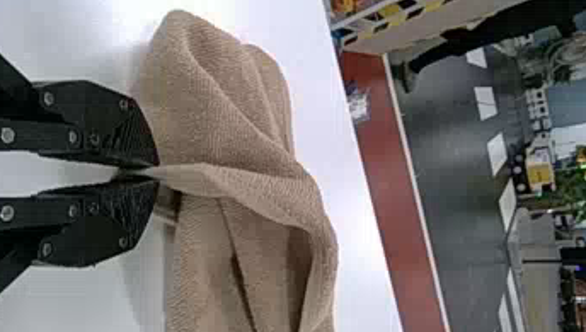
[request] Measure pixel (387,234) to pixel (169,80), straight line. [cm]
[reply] roughly 239 cm
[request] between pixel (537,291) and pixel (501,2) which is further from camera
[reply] Pixel (537,291), by depth.
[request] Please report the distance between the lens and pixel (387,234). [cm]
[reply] Around 244 cm.
